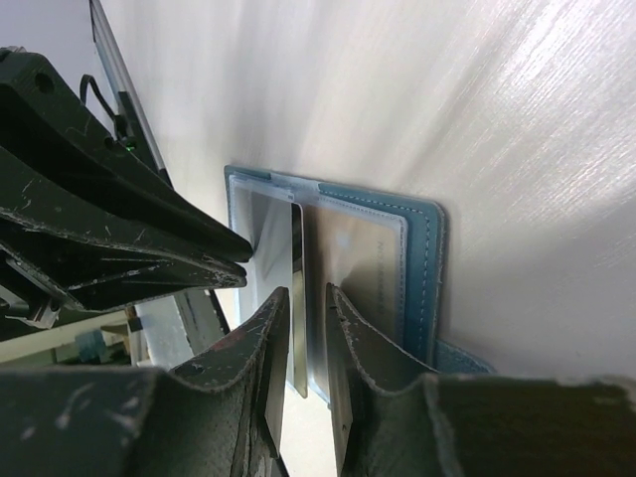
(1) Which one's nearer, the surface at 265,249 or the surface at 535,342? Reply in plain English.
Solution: That would be the surface at 535,342.
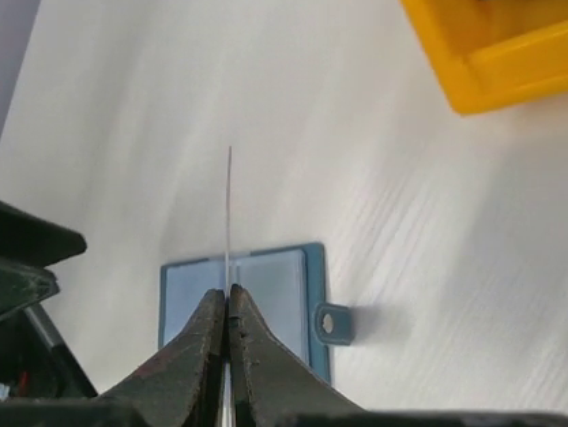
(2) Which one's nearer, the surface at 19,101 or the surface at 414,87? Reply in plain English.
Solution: That would be the surface at 414,87.
